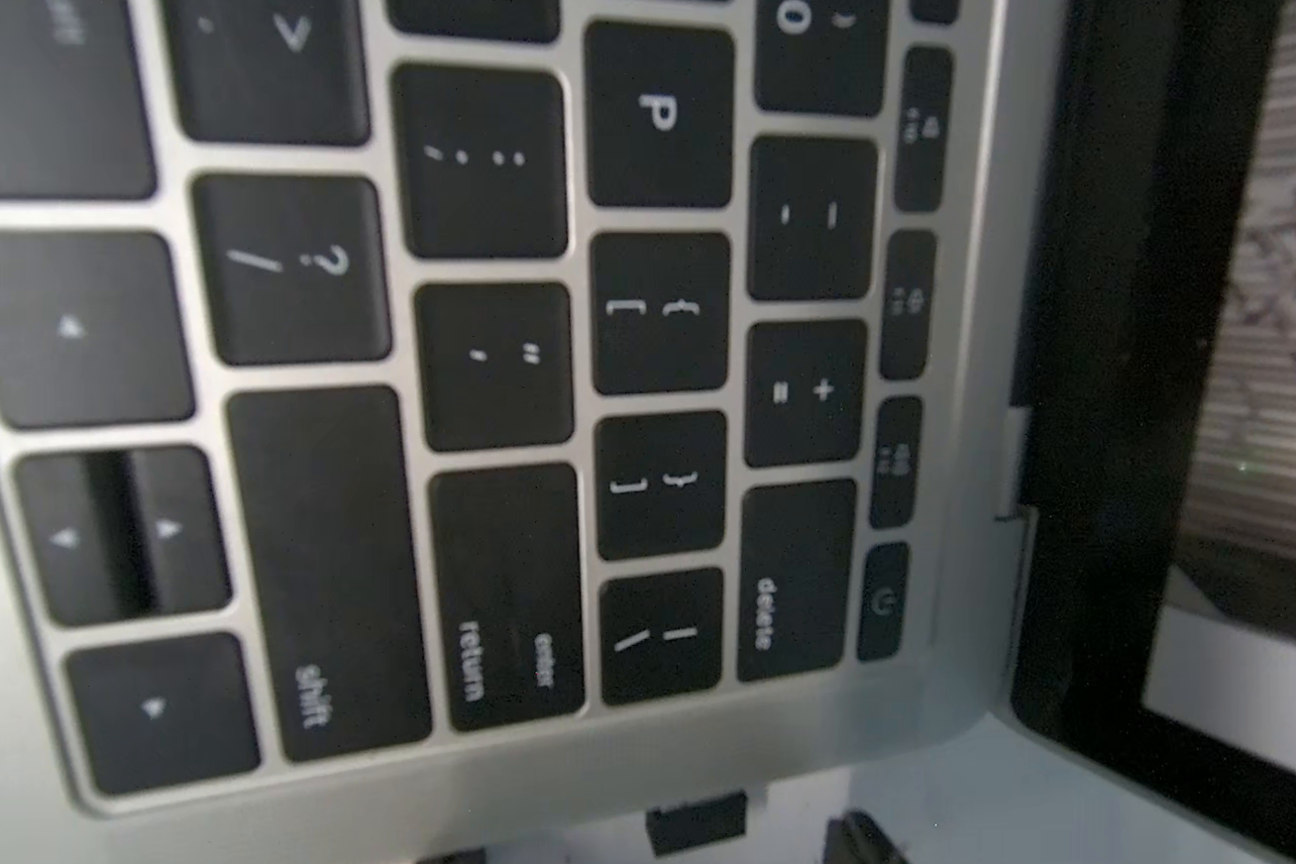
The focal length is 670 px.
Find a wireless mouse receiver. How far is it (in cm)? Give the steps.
Position in the image: (696, 823)
Endpoints: (648, 835), (746, 814)
Apparent span = √((746 - 648)² + (835 - 814)²) = 100 px
Physical span ≈ 1.5 cm
Distance from the camera = focal length × physical span / apparent span = 670 × 1.5 / 100 = 10.1 cm
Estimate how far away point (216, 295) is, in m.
0.062
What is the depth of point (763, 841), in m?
0.110
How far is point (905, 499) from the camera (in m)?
0.088
